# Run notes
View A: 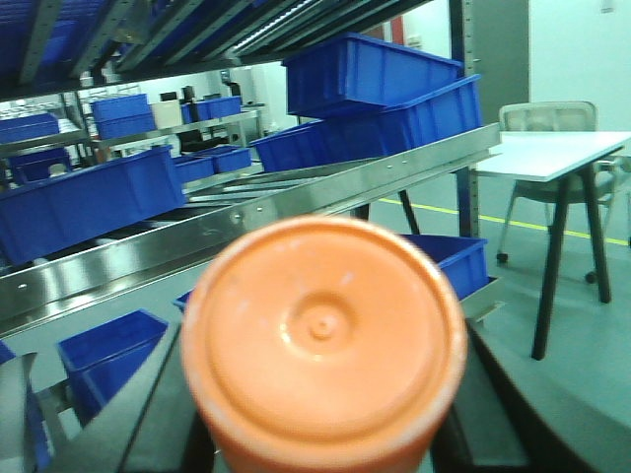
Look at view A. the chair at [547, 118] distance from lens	293 cm
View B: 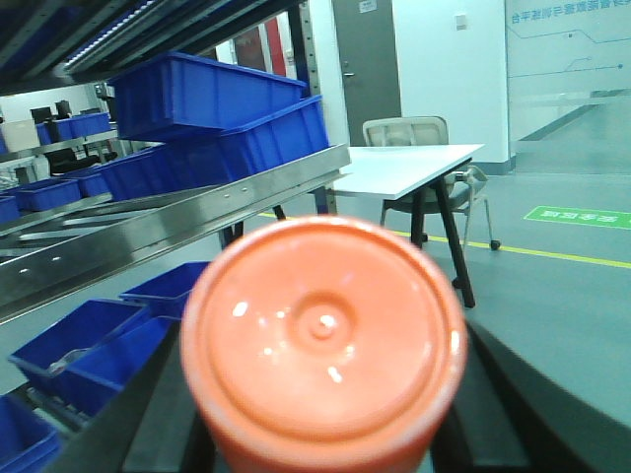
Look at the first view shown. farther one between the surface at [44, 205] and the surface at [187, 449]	the surface at [44, 205]
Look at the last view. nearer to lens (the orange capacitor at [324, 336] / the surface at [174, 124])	the orange capacitor at [324, 336]
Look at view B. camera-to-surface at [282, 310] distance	9 cm
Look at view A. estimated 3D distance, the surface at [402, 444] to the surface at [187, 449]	3 cm
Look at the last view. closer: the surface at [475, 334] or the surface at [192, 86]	the surface at [475, 334]
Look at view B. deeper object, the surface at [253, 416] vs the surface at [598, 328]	the surface at [598, 328]
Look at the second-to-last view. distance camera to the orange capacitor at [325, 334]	8 cm
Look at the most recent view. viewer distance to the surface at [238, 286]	9 cm
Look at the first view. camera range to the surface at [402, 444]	7 cm
